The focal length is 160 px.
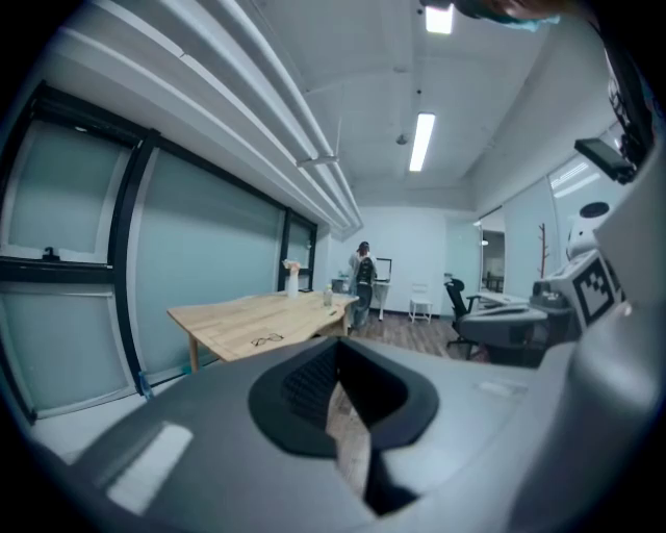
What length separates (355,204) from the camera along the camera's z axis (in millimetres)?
2460

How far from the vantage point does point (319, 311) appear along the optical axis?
1015 mm

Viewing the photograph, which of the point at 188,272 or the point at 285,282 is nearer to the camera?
the point at 188,272

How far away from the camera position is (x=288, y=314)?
892mm

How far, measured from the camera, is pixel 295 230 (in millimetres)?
2407

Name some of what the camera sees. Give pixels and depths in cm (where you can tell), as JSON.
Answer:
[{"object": "light wooden table", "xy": [234, 312], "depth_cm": 78.6}, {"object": "person", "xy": [362, 280], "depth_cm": 248.8}, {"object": "glasses", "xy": [266, 339]}]

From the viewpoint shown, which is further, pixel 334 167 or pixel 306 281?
pixel 306 281

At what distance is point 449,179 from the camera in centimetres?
323.4

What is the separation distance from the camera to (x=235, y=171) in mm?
1110

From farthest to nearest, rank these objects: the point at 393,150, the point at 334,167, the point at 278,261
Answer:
1. the point at 393,150
2. the point at 278,261
3. the point at 334,167

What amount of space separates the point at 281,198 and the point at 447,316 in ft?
12.988

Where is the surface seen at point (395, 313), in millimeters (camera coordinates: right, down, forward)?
(1414, 1180, 3414)

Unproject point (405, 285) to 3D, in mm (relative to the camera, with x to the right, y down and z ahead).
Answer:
(1613, 523, 3407)

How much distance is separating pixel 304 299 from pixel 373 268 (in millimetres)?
1446

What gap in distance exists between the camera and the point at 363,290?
2.422 meters

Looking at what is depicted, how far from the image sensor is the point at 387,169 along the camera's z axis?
10.756 feet

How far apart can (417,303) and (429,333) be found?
28.56 inches

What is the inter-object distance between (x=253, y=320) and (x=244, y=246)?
3.382ft
